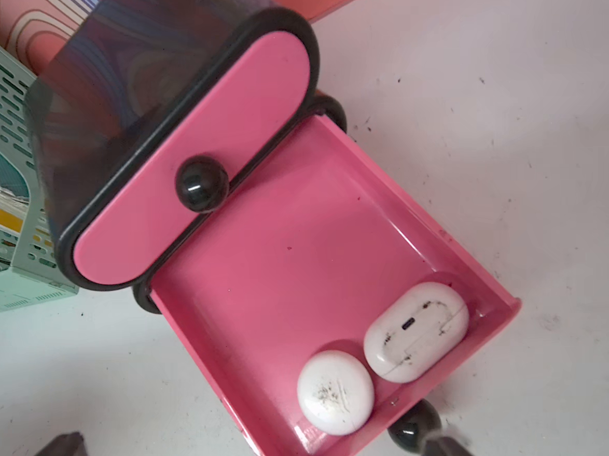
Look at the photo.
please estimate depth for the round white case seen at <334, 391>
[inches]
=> 8.8 in.
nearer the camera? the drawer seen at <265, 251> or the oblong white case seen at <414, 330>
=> The oblong white case, I think.
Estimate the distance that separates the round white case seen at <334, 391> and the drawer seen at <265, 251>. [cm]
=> They're about 10.6 cm apart.
